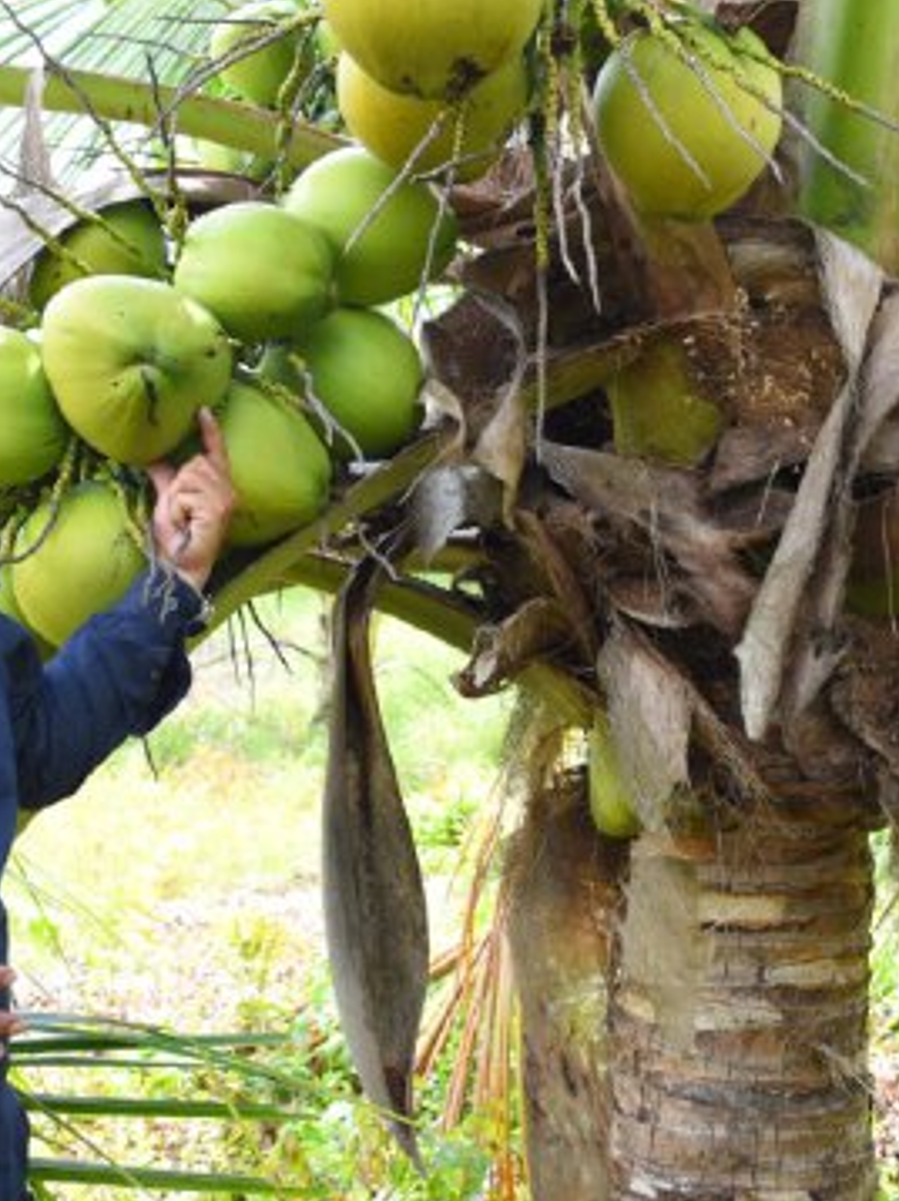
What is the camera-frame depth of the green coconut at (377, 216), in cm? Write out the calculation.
Opposite edges: (331, 150), (417, 290)
Actual size across the line of sight ≈ 15.0 cm
Apparent size = sqrt((417 - 331)^2 + (290 - 150)^2) = 164 px
Focal length ≈ 2160 px
Depth = focal length * actual size / apparent size = 2160 * 15.0 / 164 = 197.6 cm
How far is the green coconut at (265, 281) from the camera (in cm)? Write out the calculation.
Opposite edges: (173, 272), (336, 272)
Actual size across the line of sight ≈ 14.3 cm
Apparent size = 336 - 173 = 163 px
Depth = focal length * actual size / apparent size = 2160 * 14.3 / 163 = 189.5 cm
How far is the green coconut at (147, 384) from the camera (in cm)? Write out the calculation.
Opposite edges: (41, 362), (234, 362)
Actual size across the line of sight ≈ 15.9 cm
Apparent size = 234 - 41 = 193 px
Depth = focal length * actual size / apparent size = 2160 * 15.9 / 193 = 177.9 cm
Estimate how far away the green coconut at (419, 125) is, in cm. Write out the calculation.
Opposite edges: (336, 101), (525, 109)
Actual size across the line of sight ≈ 15.4 cm
Apparent size = sqrt((525 - 336)^2 + (109 - 101)^2) = 189 px
Depth = focal length * actual size / apparent size = 2160 * 15.4 / 189 = 176.0 cm
